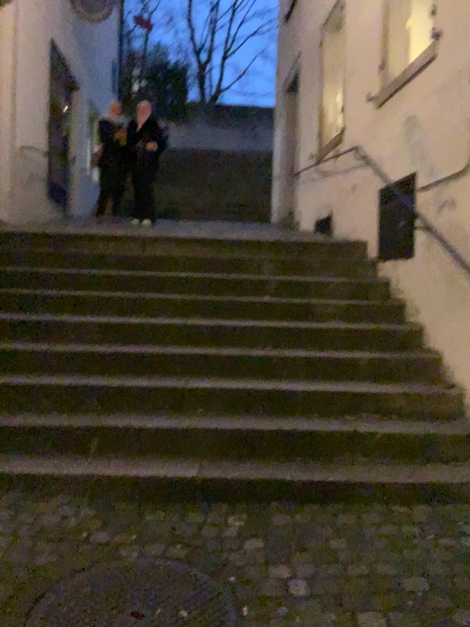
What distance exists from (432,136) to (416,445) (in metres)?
2.00

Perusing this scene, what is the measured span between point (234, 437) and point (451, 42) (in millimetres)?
2765

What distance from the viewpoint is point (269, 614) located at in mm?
2013

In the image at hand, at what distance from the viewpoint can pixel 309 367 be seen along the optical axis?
374 cm

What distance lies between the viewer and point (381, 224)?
15.4 ft

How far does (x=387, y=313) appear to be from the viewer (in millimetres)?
4353

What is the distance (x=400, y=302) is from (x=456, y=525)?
79.0 inches

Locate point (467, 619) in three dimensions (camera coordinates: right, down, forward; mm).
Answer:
(782, 1028, 1935)

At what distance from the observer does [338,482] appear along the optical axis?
294 centimetres

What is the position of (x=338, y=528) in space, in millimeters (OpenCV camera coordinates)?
(465, 960, 2571)

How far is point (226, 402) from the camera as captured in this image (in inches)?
139

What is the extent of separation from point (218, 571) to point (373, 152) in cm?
380

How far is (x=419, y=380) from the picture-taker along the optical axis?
3.70 m

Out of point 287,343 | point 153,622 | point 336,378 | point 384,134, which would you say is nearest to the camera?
point 153,622

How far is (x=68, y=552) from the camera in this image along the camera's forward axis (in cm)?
235

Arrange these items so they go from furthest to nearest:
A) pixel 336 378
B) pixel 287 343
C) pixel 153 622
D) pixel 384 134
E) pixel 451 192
pixel 384 134
pixel 287 343
pixel 336 378
pixel 451 192
pixel 153 622

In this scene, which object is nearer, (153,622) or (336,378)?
(153,622)

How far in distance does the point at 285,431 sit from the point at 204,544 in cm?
94

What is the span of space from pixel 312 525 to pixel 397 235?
2490 mm

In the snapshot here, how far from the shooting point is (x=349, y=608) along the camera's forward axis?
201 cm

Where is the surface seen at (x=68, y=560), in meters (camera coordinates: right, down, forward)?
(-0.67, 0.99, 2.30)

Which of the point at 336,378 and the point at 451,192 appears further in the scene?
the point at 336,378

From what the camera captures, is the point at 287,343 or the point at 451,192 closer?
the point at 451,192
